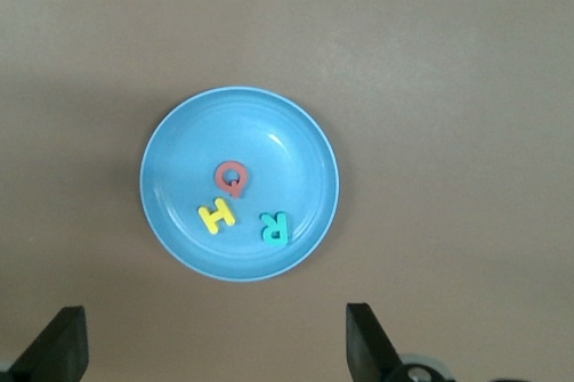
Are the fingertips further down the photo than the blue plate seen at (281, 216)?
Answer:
yes
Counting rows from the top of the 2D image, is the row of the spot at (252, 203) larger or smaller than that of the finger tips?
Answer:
smaller
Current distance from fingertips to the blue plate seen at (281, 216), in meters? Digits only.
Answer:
0.290
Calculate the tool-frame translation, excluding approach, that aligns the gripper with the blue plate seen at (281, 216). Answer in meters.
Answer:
right 0.049, then down 0.041
